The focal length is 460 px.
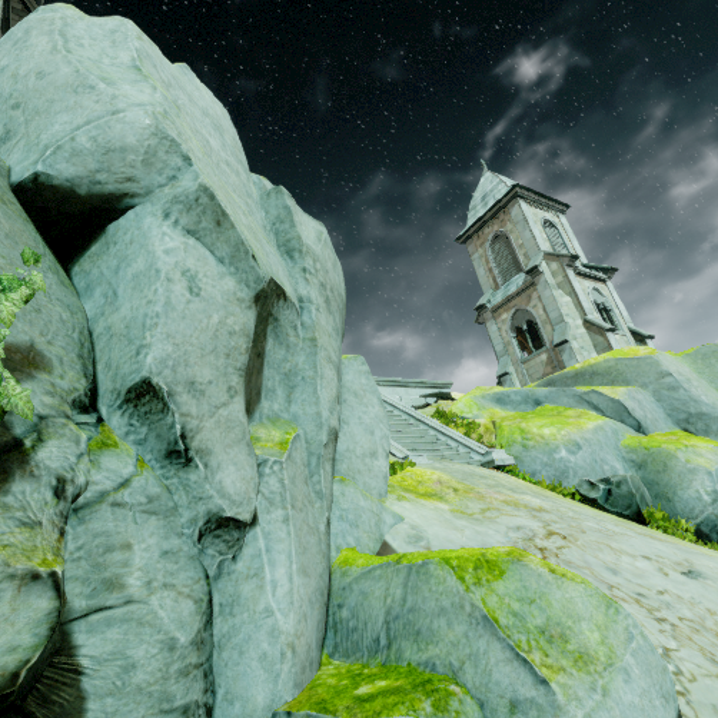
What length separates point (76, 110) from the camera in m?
3.80

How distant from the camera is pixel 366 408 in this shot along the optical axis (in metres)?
7.08

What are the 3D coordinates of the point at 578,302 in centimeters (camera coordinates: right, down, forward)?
(1212, -318, 2547)

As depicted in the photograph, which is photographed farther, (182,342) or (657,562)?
(657,562)

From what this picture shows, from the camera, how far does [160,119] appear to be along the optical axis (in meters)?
3.88

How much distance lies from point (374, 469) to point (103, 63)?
570 centimetres

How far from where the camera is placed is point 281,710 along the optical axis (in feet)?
11.1

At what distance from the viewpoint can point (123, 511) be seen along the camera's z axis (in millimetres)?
2953

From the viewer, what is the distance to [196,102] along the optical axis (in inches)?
217

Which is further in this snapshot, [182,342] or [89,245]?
[89,245]

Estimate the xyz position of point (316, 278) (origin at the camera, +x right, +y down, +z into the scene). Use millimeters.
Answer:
(-566, -1090, 6056)

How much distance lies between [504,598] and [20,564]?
3316 mm

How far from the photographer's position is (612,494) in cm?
948

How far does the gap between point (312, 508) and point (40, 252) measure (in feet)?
10.8

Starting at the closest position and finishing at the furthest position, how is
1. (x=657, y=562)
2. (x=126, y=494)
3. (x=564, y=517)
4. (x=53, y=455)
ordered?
(x=53, y=455)
(x=126, y=494)
(x=657, y=562)
(x=564, y=517)

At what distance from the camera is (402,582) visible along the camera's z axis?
4122 millimetres

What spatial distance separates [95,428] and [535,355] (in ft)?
86.6

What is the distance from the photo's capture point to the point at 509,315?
28.3 m

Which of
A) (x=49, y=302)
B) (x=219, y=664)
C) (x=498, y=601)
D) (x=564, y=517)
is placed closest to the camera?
(x=49, y=302)

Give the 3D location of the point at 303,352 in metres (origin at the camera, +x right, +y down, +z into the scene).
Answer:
(-0.64, -0.09, 5.30)

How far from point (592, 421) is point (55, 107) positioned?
14.4m

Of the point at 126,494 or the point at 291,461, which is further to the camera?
the point at 291,461

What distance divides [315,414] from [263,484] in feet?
3.96
